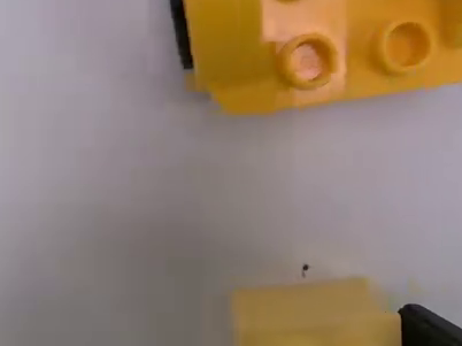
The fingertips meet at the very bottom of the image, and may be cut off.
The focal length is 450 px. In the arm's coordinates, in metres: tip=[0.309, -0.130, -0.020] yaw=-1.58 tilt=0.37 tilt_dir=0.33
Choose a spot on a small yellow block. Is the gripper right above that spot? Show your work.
Small yellow block: pixel (321, 331)
Where the gripper would land: (183, 309)
Offset right in the image ~ 0.028 m
Offset up in the image ~ 0.005 m (as if seen from straight overhead; perspective puts the point's pixel below the landing spot)
Image right, in the arm's axes = (cos(yaw), sin(yaw)) = (cos(-1.58), sin(-1.58)) = (-0.009, -1.000)
Image up, in the arm's axes = (-sin(yaw), cos(yaw)) = (1.000, -0.009)
Move = offset right * image right + offset up * image up = 0.028 * (-0.009, -1.000) + 0.005 * (1.000, -0.009) = (0.005, -0.028) m
Target = tip + move = (0.309, -0.130) + (0.005, -0.028) = (0.314, -0.158) m
Distance to move = sqrt(0.005**2 + (-0.028)**2) = 0.028 m
Lined up (within 0.02 m)? 0.028 >= 0.02, so no
